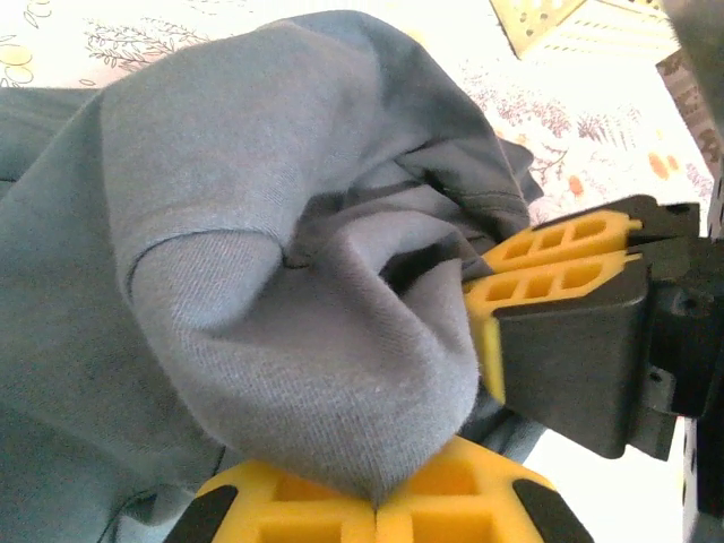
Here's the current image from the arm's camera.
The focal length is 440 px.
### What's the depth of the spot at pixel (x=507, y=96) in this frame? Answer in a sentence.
The camera is separated from the spot at pixel (x=507, y=96) by 14.9 in.

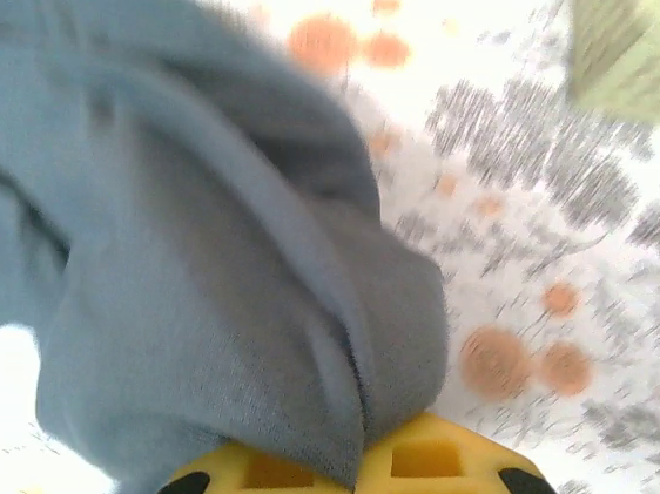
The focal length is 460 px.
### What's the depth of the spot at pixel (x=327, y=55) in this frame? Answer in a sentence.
The camera is separated from the spot at pixel (x=327, y=55) by 11.4 in.

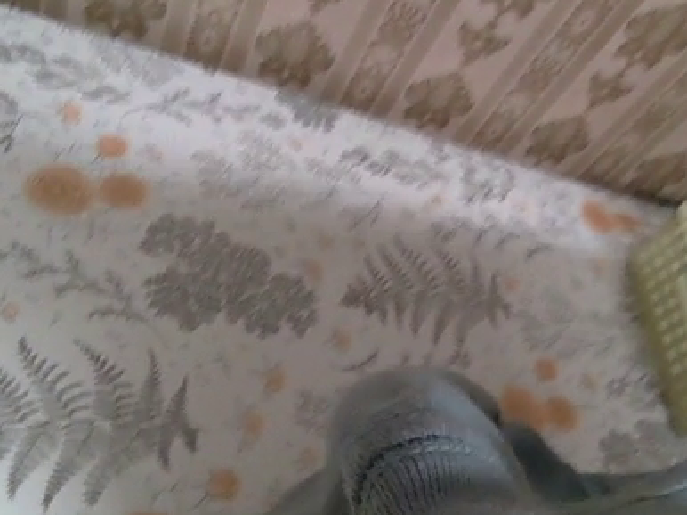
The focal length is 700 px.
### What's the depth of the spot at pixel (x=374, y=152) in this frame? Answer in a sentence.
The camera is separated from the spot at pixel (x=374, y=152) by 24.2 in.

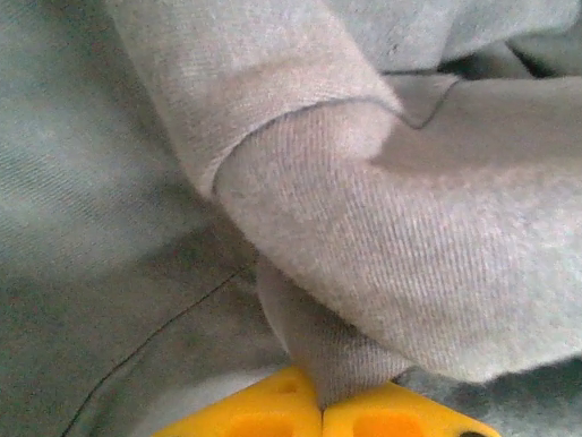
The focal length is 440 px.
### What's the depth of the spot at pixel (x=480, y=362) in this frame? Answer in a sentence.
The camera is separated from the spot at pixel (x=480, y=362) by 2.5 in.

